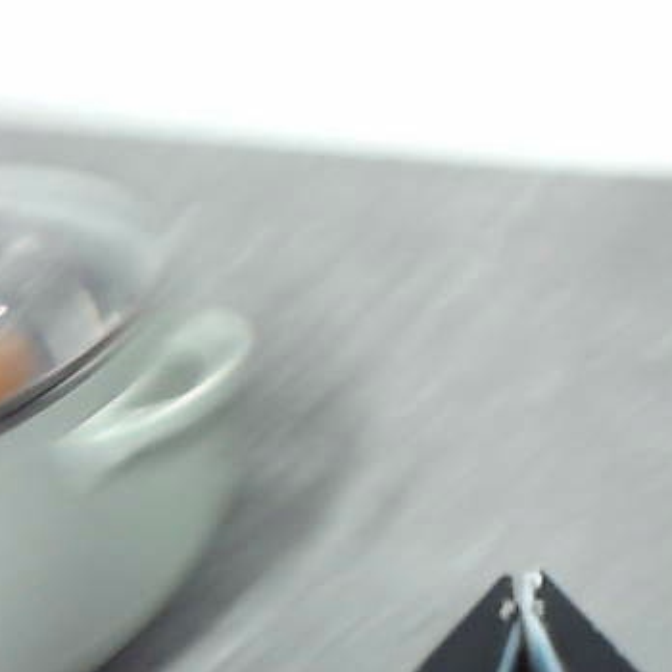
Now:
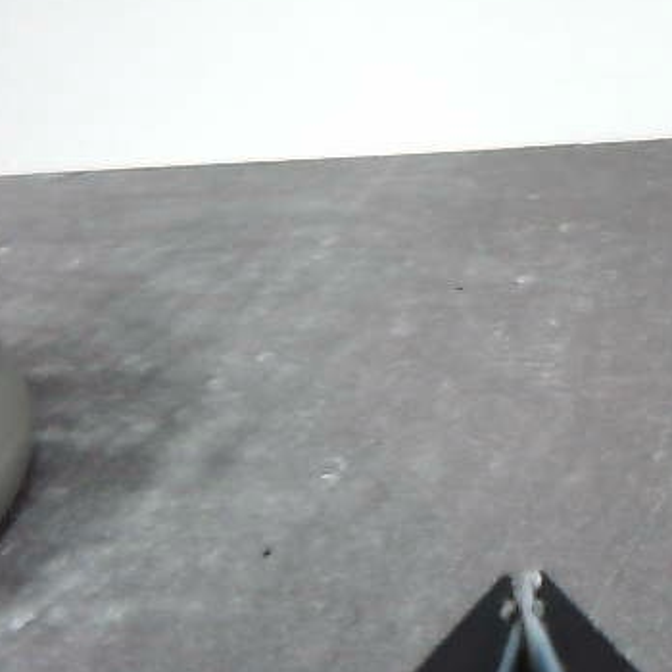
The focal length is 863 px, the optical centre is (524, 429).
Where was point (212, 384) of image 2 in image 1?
[378, 420]
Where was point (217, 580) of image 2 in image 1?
[388, 642]
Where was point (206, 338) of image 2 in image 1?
[371, 363]
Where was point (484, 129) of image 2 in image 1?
[641, 140]
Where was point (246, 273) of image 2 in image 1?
[407, 288]
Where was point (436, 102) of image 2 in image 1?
[597, 109]
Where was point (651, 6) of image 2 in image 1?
out of view
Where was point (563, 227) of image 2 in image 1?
out of view
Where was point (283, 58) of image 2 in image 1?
[454, 48]
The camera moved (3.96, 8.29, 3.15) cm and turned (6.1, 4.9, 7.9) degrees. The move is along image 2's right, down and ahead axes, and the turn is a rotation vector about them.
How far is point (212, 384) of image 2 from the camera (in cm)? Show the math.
Match in image 1: (378, 420)
Lens distortion: small
With the camera's turn undone = (378, 420) rotated by (-6.1, -4.9, -7.9) degrees = (306, 538)
Disparity in y = 538 - 384 = 154 px
Pixels from centre = 538 - 429 = 109 px
Depth = (focal length · move down - pixels from centre · move ahead) / disparity = (863 · 8.29 - 109 · 3.15) / 154 = (7154.27 - 343.35) / 154 = 6810.92 / 154 = 44.2 cm
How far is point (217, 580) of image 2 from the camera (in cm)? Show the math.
Match in image 1: (388, 642)
Lens distortion: small
With the camera's turn undone = (388, 642) rotated by (-6.1, -4.9, -7.9) degrees = (344, 770)
Disparity in y = 770 - 580 = 190 px
Pixels from centre = 770 - 429 = 341 px
Depth = (focal length · move down - pixels from centre · move ahead) / disparity = (863 · 8.29 - 341 · 3.15) / 190 = (7154.27 - 1074.15) / 190 = 6080.12 / 190 = 32.0 cm
